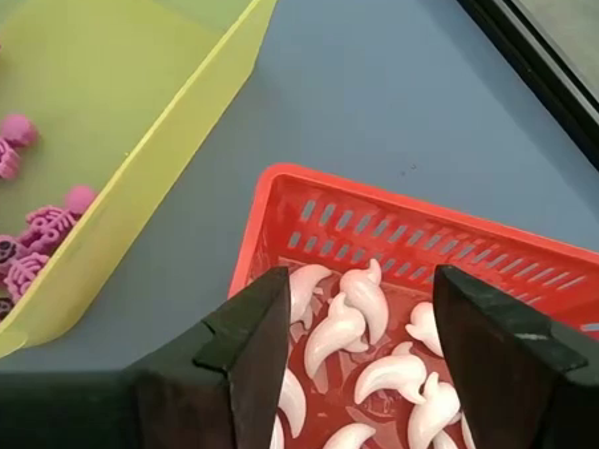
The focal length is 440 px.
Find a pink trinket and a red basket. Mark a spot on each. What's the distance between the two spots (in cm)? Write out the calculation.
Pink trinket: pixel (52, 221), depth ≈ 16.2 cm
Red basket: pixel (327, 221), depth ≈ 16.3 cm
Gap across the image ≈ 10.3 cm
Depth gap = 16.3 - 16.2 = 0.1 cm
Total distance = √(gap across the image² + depth gap²) = √(10.3² + 0.1²) = 10.3 cm
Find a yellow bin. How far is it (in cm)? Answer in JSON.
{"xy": [124, 61], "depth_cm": 20.5}
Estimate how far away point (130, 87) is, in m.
0.201
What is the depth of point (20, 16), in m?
0.200
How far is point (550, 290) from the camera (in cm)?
18.0
